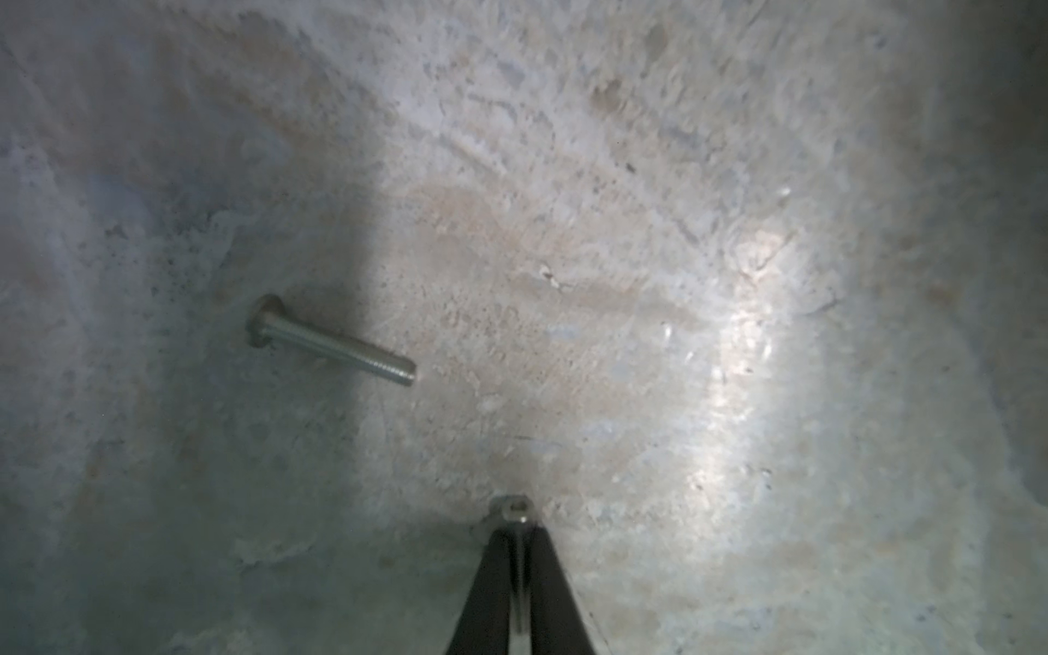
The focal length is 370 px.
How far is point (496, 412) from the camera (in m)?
0.092
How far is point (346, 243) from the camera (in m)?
0.086
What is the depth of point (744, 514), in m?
0.094
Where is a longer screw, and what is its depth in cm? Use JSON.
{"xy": [271, 323], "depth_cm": 8.9}
